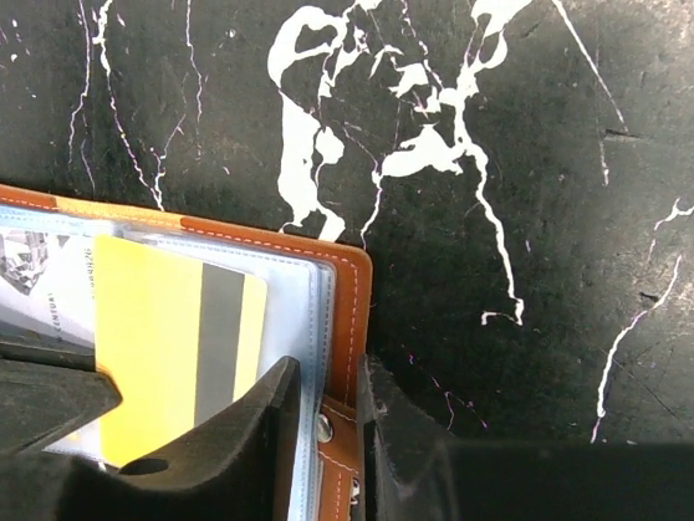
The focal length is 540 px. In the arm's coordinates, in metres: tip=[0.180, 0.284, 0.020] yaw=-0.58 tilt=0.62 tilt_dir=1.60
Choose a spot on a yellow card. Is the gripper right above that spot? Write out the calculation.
Yellow card: at (179, 305)
Going straight down, the gripper lands at: (328, 365)
Gap right in the image ≈ -0.044 m
Gap up in the image ≈ 0.014 m
Image right, in the arm's axes = (cos(yaw), sin(yaw)) = (cos(-0.58), sin(-0.58)) = (0.836, -0.548)
Image up, in the arm's axes = (-sin(yaw), cos(yaw)) = (0.548, 0.836)
Move = gap right × image right + gap up × image up = -0.044 × (0.836, -0.548) + 0.014 × (0.548, 0.836) = (-0.029, 0.036) m
Goal = tip + move = (0.180, 0.284) + (-0.029, 0.036) = (0.151, 0.320) m
Length of the move = √((-0.029)² + 0.036²) = 0.046 m
Lined up (within 0.02 m)? 0.046 ≥ 0.02, so no
